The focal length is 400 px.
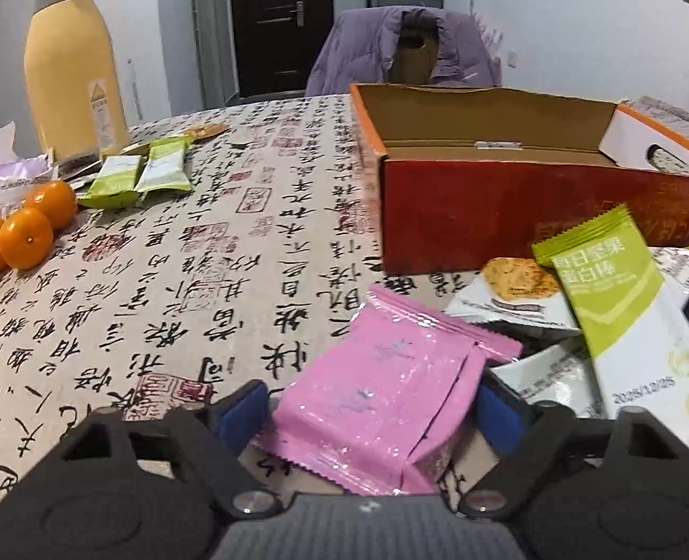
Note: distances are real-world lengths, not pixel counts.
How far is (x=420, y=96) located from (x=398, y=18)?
0.870 m

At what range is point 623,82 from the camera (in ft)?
3.030

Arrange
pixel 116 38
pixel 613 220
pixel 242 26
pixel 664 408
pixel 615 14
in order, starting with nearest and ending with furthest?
pixel 664 408 < pixel 613 220 < pixel 615 14 < pixel 116 38 < pixel 242 26

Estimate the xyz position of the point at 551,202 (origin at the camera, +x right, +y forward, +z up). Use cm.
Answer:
(11.2, 19.4, 4.3)

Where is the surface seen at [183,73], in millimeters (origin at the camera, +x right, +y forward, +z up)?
(-1233, 2532, 1545)

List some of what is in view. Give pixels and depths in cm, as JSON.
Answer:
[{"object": "cracker packet", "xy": [519, 289], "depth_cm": 17.8}, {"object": "calligraphy-print tablecloth", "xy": [189, 263], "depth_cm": 24.6}]

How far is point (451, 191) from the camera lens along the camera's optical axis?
7.44 inches

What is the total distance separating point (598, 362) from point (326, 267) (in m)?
0.158

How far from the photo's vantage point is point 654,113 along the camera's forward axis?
625 mm

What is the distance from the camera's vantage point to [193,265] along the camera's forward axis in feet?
0.798

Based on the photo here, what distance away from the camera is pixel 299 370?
173mm

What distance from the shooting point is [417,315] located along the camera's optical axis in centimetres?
16.7

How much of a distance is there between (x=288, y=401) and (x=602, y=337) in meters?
0.116

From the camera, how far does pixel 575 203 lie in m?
0.194

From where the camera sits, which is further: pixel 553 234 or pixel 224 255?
pixel 224 255

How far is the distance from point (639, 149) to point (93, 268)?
0.530 metres

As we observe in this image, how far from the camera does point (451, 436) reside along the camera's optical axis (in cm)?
12.1

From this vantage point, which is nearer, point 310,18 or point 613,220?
point 613,220
